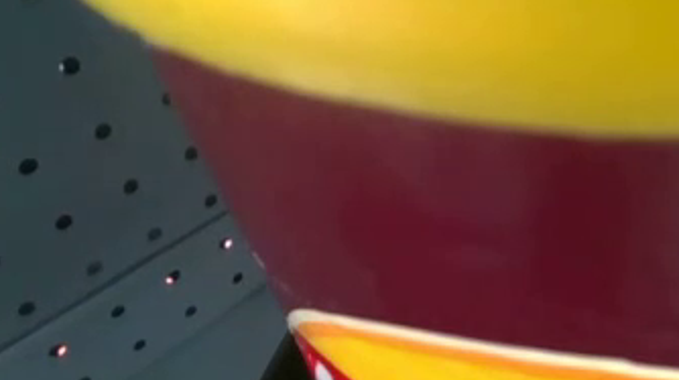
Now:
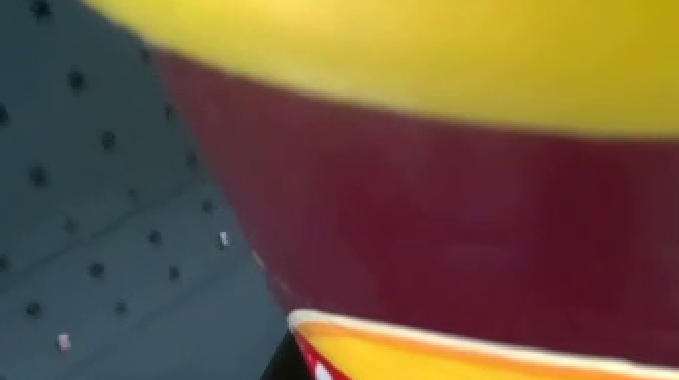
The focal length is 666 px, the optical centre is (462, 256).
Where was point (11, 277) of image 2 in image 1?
[36, 319]
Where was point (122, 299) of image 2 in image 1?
[142, 336]
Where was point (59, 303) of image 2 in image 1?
[82, 342]
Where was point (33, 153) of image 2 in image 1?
[60, 201]
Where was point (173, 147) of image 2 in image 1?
[193, 189]
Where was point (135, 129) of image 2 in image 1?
[157, 173]
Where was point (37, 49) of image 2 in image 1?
[66, 103]
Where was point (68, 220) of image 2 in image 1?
[91, 263]
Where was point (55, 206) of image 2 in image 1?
[80, 250]
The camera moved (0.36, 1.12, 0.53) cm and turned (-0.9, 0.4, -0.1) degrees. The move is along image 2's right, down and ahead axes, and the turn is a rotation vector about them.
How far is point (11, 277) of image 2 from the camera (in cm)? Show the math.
In image 1: (36, 319)
Lens distortion: small
Without the rotation = (36, 319) rotated by (0.9, -0.4, 0.1) degrees = (30, 308)
Shift in y = 308 - 277 = 31 px
Pixels from centre = 308 - 256 = 52 px
Depth = (focal length * move down - pixels from centre * move ahead) / shift = (666 * 1.12 - 52 * 0.53) / 31 = (745.92 - 27.56) / 31 = 718.36 / 31 = 23.2 cm
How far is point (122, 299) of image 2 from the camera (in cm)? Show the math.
In image 1: (142, 336)
Lens distortion: small
Without the rotation = (142, 336) rotated by (0.9, -0.4, 0.1) degrees = (137, 325)
Shift in y = 325 - 299 = 26 px
Pixels from centre = 325 - 256 = 69 px
Depth = (focal length * move down - pixels from centre * move ahead) / shift = (666 * 1.12 - 69 * 0.53) / 26 = (745.92 - 36.57) / 26 = 709.35 / 26 = 27.3 cm
